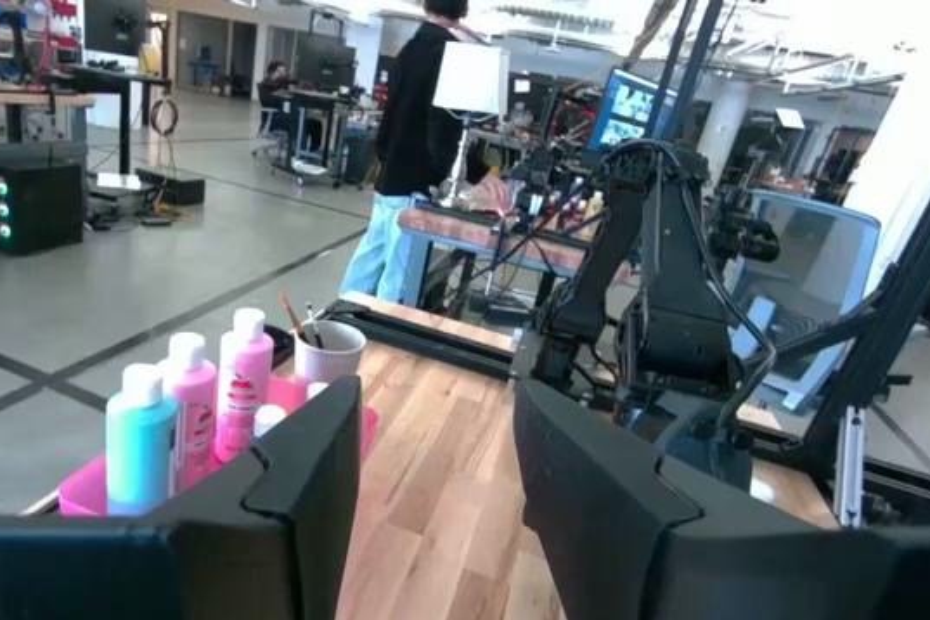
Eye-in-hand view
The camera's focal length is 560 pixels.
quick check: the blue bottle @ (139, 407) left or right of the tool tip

left

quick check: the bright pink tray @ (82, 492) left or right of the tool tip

left

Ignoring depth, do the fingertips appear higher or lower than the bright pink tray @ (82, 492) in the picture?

higher

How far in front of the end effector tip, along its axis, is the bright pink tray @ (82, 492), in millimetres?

261 millimetres

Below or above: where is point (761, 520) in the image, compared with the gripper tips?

below

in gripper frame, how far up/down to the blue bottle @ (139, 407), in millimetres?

145 millimetres down

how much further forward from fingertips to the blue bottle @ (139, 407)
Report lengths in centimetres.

26.0 centimetres

